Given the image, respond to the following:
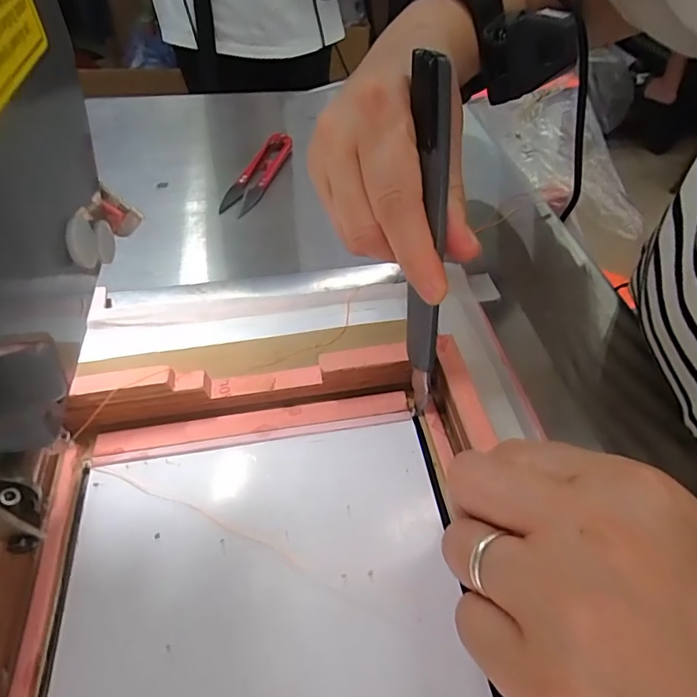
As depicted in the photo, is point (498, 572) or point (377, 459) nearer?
point (498, 572)

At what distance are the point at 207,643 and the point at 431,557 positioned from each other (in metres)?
0.088

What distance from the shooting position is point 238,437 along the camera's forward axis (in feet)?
0.763

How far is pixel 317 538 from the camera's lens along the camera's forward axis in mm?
204

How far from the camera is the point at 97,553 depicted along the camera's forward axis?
20.2cm

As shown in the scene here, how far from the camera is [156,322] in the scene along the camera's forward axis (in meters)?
0.288

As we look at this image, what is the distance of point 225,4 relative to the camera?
0.903 metres

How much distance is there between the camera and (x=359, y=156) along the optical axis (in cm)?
19.5

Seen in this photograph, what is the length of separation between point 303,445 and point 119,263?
28.2 centimetres

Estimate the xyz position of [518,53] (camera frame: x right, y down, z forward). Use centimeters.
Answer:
(8.2, -14.3, 24.5)

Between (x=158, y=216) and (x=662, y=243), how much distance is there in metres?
0.356

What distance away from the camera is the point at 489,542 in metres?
0.147

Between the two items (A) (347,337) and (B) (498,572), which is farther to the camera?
(A) (347,337)

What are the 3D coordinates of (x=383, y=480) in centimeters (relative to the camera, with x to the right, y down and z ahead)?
(1.5, 5.8, 22.1)

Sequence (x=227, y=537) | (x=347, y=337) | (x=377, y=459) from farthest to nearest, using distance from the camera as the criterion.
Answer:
(x=347, y=337) > (x=377, y=459) > (x=227, y=537)

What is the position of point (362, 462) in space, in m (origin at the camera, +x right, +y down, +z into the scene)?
(0.006, 0.051, 0.226)

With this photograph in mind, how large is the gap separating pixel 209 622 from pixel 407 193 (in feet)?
0.572

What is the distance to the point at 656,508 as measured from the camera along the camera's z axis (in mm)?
129

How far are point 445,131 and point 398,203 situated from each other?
0.107 feet

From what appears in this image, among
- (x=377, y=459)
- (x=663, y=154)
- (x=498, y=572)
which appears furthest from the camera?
(x=663, y=154)

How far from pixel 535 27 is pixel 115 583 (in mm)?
302

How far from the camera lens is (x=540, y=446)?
16.6cm

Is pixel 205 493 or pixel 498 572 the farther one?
pixel 205 493
